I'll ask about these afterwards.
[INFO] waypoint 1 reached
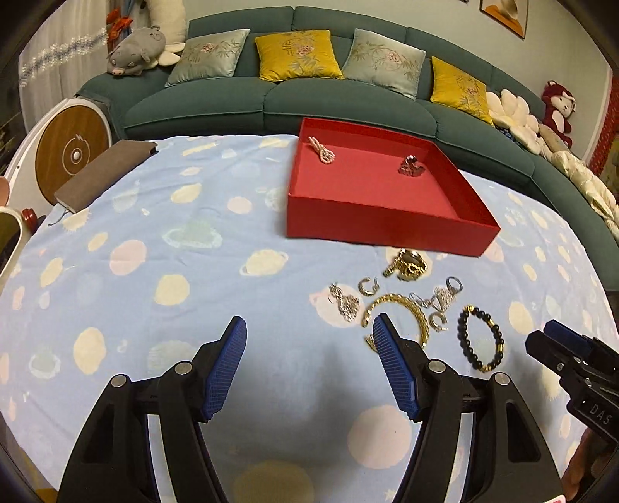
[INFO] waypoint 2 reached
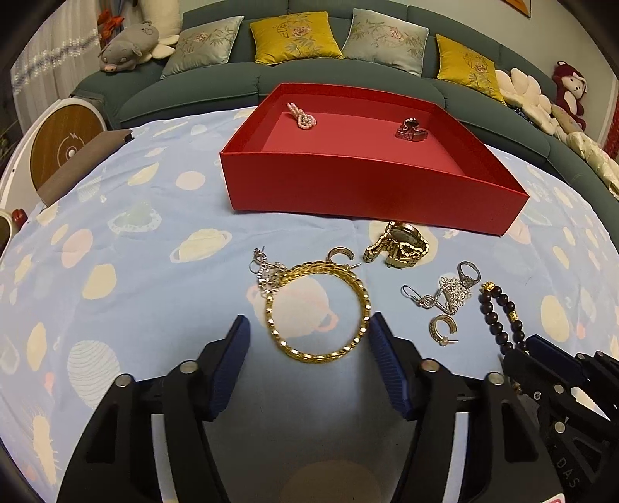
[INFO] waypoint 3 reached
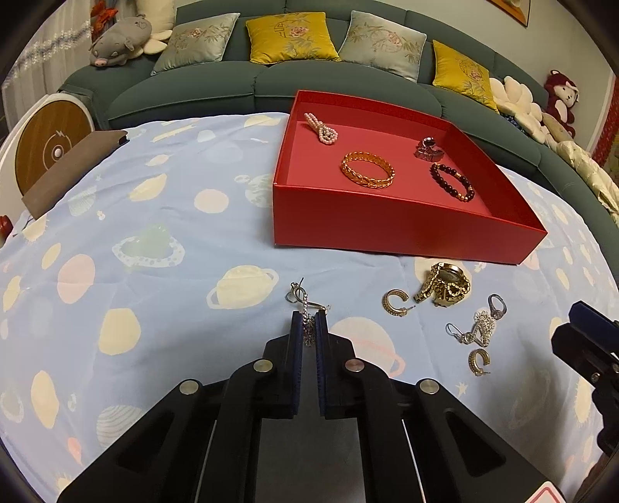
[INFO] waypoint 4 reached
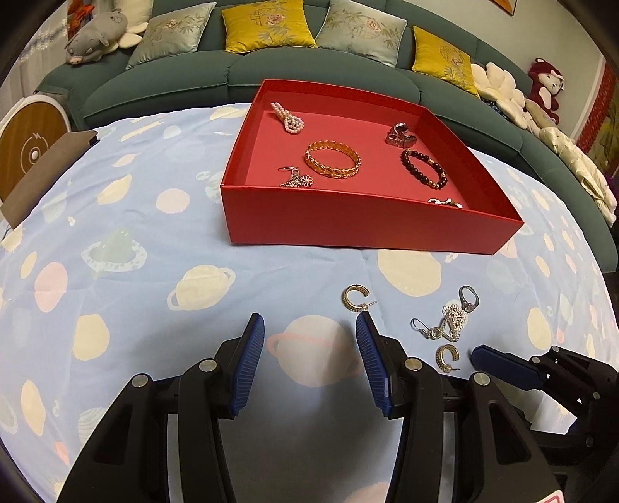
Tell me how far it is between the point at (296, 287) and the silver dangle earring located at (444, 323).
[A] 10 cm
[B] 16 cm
[A]
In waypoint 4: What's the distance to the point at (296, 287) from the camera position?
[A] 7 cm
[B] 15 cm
[B]
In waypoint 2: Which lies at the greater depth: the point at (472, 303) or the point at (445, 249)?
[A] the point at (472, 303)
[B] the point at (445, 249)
[B]
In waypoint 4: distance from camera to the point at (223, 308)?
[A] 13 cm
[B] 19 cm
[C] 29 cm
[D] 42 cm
[A]
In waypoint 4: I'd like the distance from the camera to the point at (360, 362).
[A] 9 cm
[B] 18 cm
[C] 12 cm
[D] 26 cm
[C]
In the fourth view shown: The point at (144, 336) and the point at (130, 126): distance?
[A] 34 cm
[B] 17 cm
[A]
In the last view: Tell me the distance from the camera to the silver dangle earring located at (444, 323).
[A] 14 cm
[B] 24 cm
[A]
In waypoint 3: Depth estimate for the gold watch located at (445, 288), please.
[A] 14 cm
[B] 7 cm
[A]
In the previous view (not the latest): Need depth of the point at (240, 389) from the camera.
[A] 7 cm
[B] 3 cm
[A]
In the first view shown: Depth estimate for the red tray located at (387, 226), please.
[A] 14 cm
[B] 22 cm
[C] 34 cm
[B]
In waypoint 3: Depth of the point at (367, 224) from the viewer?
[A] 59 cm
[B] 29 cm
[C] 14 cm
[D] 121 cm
[C]
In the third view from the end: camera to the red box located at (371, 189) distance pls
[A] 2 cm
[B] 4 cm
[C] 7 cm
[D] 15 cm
[D]
